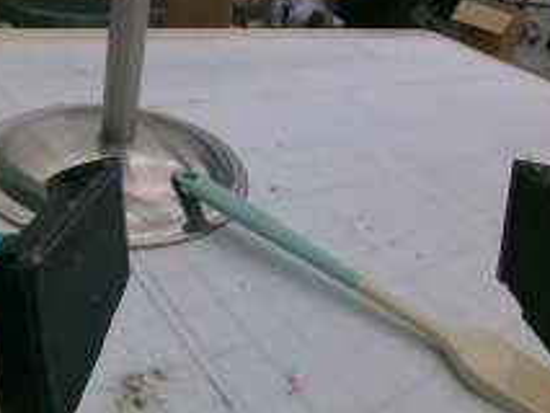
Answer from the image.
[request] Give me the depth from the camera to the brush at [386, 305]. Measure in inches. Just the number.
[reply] 10.1
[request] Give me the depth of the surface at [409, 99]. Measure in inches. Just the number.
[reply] 20.3
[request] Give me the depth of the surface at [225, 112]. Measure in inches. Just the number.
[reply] 16.0
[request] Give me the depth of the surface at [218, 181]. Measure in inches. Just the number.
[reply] 12.3
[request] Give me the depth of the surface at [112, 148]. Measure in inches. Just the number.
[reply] 11.8
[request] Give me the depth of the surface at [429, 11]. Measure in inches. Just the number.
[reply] 162.9
